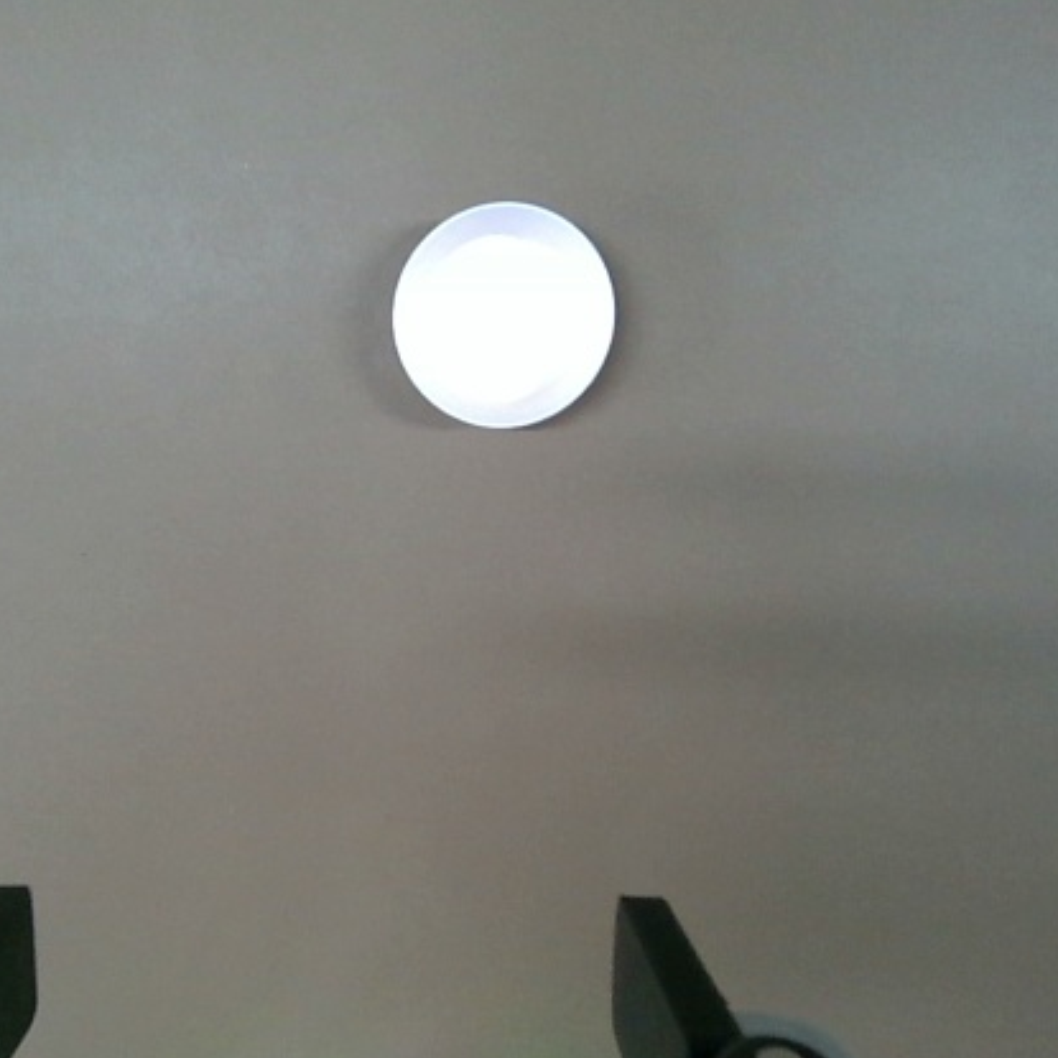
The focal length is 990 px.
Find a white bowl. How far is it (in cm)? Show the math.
Position in the image: (500, 314)
Opposite edges: (503, 202), (503, 427)
Size in the image = 427 − 202 = 225 px
True size ≈ 12.3 cm
Distance = focal length × true size / size in the image = 990 × 12.3 / 225 = 54.1 cm
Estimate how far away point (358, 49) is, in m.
0.548
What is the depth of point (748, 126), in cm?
54.3
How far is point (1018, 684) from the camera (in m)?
0.598
